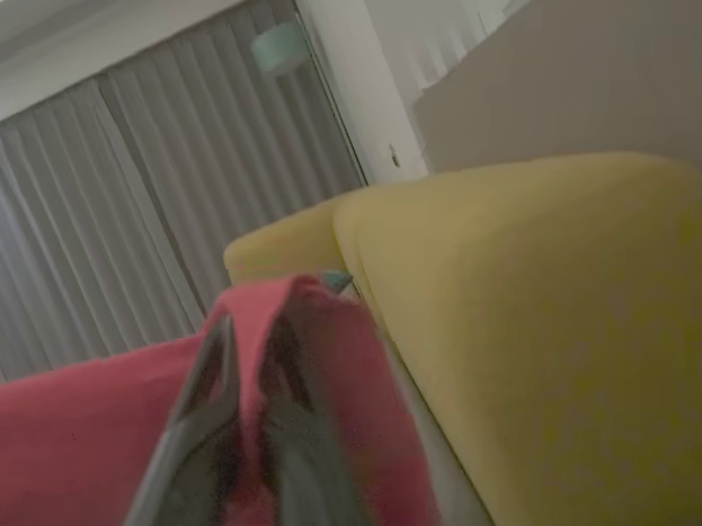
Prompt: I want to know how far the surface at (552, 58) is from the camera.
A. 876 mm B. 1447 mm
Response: A

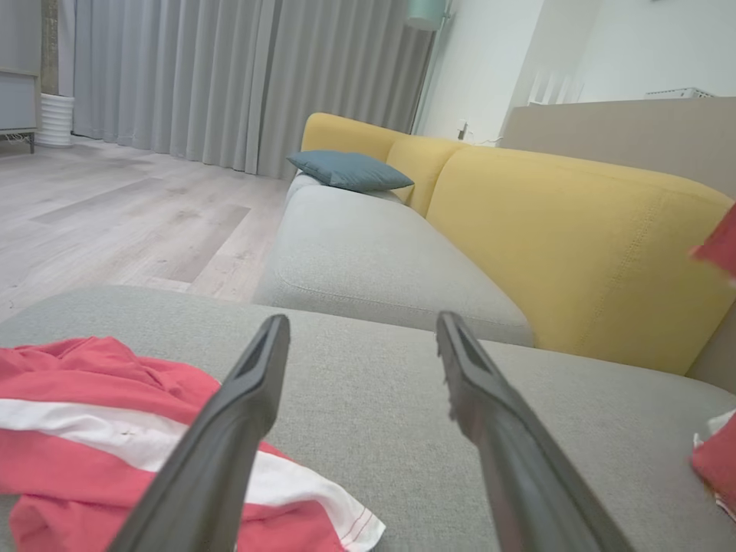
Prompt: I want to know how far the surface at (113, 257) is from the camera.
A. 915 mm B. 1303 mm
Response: B

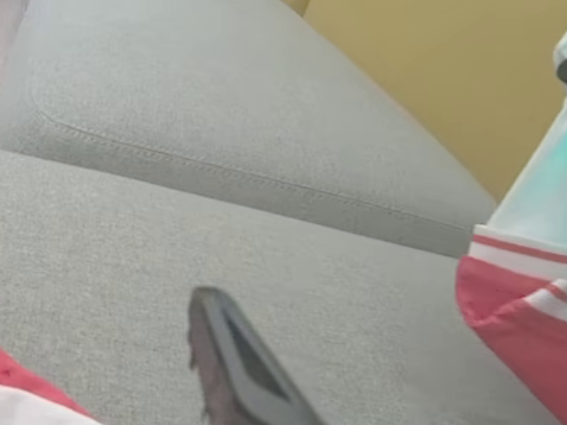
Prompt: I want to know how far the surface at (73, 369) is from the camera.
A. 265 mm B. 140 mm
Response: A

